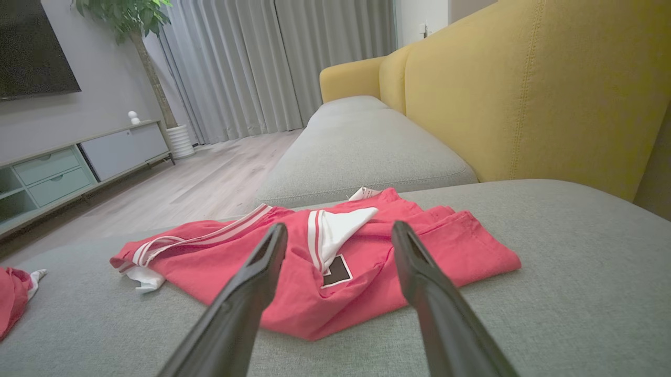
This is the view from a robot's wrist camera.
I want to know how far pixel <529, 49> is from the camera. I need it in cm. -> Approximately 43.5 cm
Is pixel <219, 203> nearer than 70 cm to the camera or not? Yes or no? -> No
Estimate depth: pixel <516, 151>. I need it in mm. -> Approximately 511 mm
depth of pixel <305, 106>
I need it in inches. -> Approximately 137.2 in
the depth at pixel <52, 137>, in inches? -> Approximately 76.5 in
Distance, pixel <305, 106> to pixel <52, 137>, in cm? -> Approximately 254.8 cm
